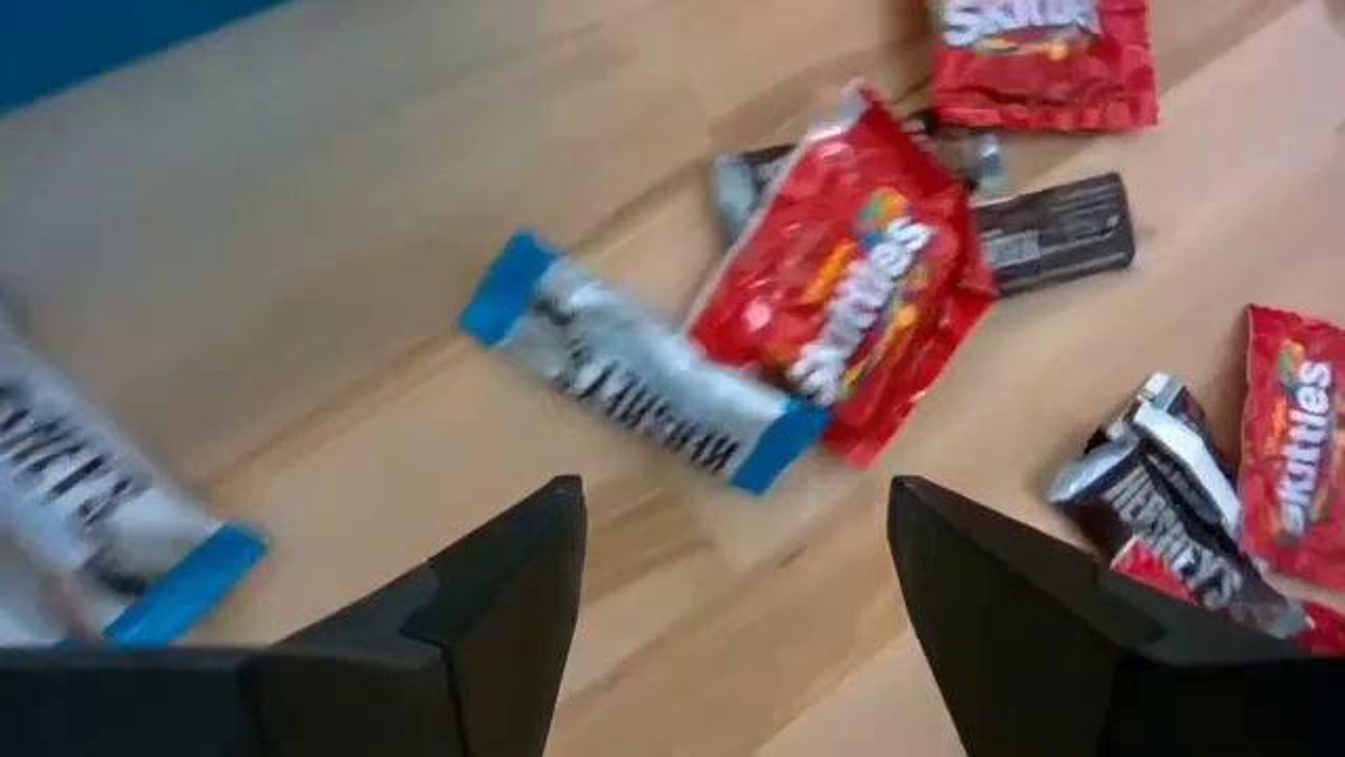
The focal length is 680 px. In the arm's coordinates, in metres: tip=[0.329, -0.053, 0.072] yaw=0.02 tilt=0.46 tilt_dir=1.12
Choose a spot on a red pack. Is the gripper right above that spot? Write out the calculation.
Red pack: at (862, 274)
Where the gripper would land: (654, 471)
Gap right in the image ≈ 0.052 m
Gap up in the image ≈ 0.052 m
Image right, in the arm's axes = (cos(yaw), sin(yaw)) = (cos(0.02), sin(0.02)) = (1.000, 0.020)
Image up, in the arm's axes = (-sin(yaw), cos(yaw)) = (-0.020, 1.000)
Move = gap right × image right + gap up × image up = 0.052 × (1.000, 0.020) + 0.052 × (-0.020, 1.000) = (0.051, 0.053) m
Goal = tip + move = (0.329, -0.053) + (0.051, 0.053) = (0.380, 0.000) m
Distance to move = √(0.051² + 0.053²) = 0.074 m
Lined up (within 0.02 m)? 0.074 ≥ 0.02, so no
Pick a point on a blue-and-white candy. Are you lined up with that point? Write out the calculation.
Blue-and-white candy: at (629, 379)
Where the gripper would land: (654, 471)
Gap right in the image ≈ -0.009 m
Gap up in the image ≈ 0.024 m
Image right, in the arm's axes = (cos(yaw), sin(yaw)) = (cos(0.02), sin(0.02)) = (1.000, 0.020)
Image up, in the arm's axes = (-sin(yaw), cos(yaw)) = (-0.020, 1.000)
Move = gap right × image right + gap up × image up = -0.009 × (1.000, 0.020) + 0.024 × (-0.020, 1.000) = (-0.009, 0.024) m
Goal = tip + move = (0.329, -0.053) + (-0.009, 0.024) = (0.320, -0.029) m
Distance to move = √((-0.009)² + 0.024²) = 0.026 m
Lined up (within 0.02 m)? 0.026 ≥ 0.02, so no
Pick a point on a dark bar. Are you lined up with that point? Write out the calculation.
Dark bar: at (1051, 232)
Where the gripper would land: (654, 471)
Gap right in the image ≈ 0.117 m
Gap up in the image ≈ 0.070 m
Image right, in the arm's axes = (cos(yaw), sin(yaw)) = (cos(0.02), sin(0.02)) = (1.000, 0.020)
Image up, in the arm's axes = (-sin(yaw), cos(yaw)) = (-0.020, 1.000)
Move = gap right × image right + gap up × image up = 0.117 × (1.000, 0.020) + 0.070 × (-0.020, 1.000) = (0.116, 0.072) m
Goal = tip + move = (0.329, -0.053) + (0.116, 0.072) = (0.445, 0.019) m
Distance to move = √(0.116² + 0.072²) = 0.137 m
Lined up (within 0.02 m)? 0.137 ≥ 0.02, so no
